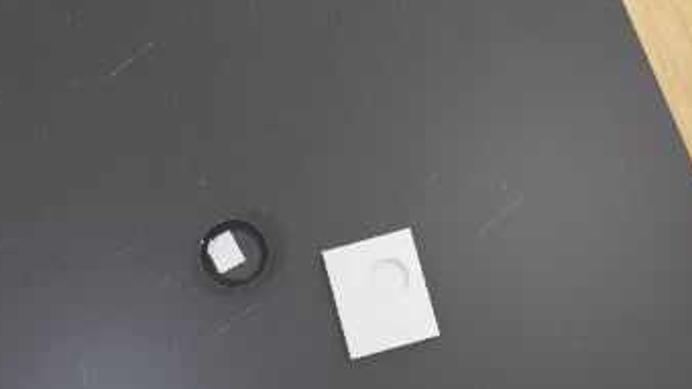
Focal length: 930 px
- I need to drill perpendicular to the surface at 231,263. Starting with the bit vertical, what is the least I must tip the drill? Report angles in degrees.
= 1
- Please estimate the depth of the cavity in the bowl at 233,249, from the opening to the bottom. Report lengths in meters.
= 0.023
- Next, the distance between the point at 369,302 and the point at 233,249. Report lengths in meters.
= 0.174
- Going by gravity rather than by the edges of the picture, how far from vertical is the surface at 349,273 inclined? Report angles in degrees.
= 90
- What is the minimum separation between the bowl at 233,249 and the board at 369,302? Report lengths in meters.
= 0.061
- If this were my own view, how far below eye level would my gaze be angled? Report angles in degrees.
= 80
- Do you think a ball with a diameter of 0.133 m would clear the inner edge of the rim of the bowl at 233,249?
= no
